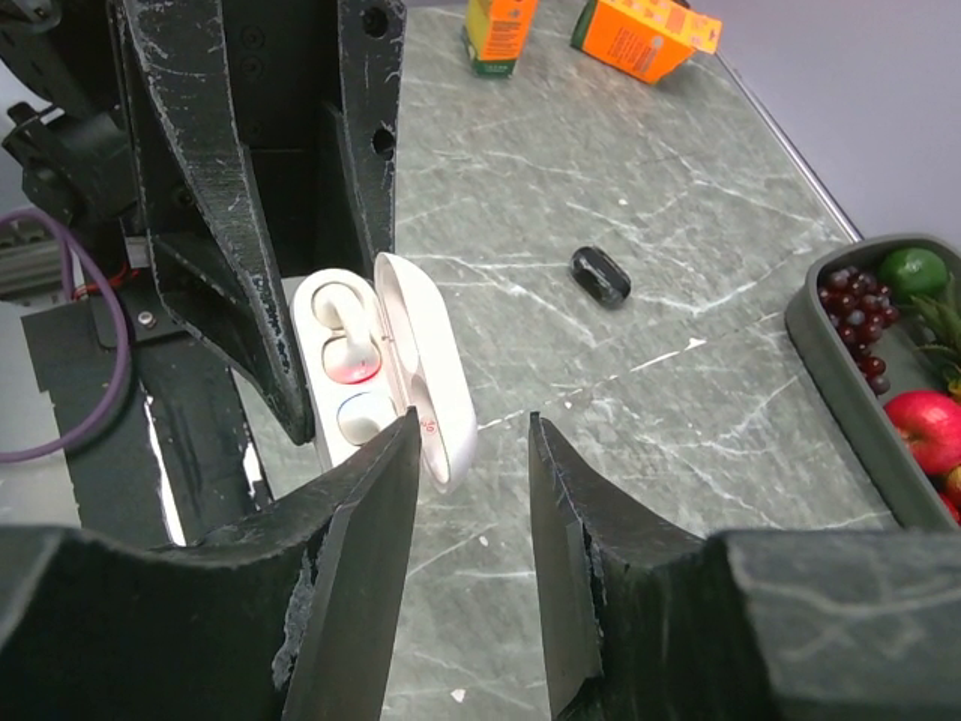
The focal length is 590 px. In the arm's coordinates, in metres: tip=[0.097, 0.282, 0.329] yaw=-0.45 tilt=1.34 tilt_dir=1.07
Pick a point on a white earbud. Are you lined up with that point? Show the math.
White earbud: pixel (352, 356)
Where the gripper would land if lowered vertically: (469, 432)
Error right in the picture ≈ -0.031 m
Error up in the picture ≈ 0.019 m
Picture right, in the arm's axes = (cos(yaw), sin(yaw)) = (cos(-0.45), sin(-0.45)) = (0.900, -0.435)
Picture up, in the arm's axes = (-sin(yaw), cos(yaw)) = (0.435, 0.900)
Move = error right × picture right + error up × picture up = -0.031 × (0.900, -0.435) + 0.019 × (0.435, 0.900) = (-0.020, 0.031) m
New position = tip + move = (0.097, 0.282) + (-0.020, 0.031) = (0.077, 0.313) m
Distance to move = √((-0.020)² + 0.031²) = 0.037 m
Lined up (within 0.02 m)? 0.037 ≥ 0.02, so no
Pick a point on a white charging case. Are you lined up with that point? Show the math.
White charging case: pixel (422, 371)
Where the gripper would land if lowered vertically: (469, 432)
Error right in the picture ≈ -0.013 m
Error up in the picture ≈ 0.014 m
Picture right, in the arm's axes = (cos(yaw), sin(yaw)) = (cos(-0.45), sin(-0.45)) = (0.900, -0.435)
Picture up, in the arm's axes = (-sin(yaw), cos(yaw)) = (0.435, 0.900)
Move = error right × picture right + error up × picture up = -0.013 × (0.900, -0.435) + 0.014 × (0.435, 0.900) = (-0.006, 0.018) m
New position = tip + move = (0.097, 0.282) + (-0.006, 0.018) = (0.091, 0.300) m
Distance to move = √((-0.006)² + 0.018²) = 0.019 m
Lined up (within 0.02 m)? 0.019 < 0.02, so yes
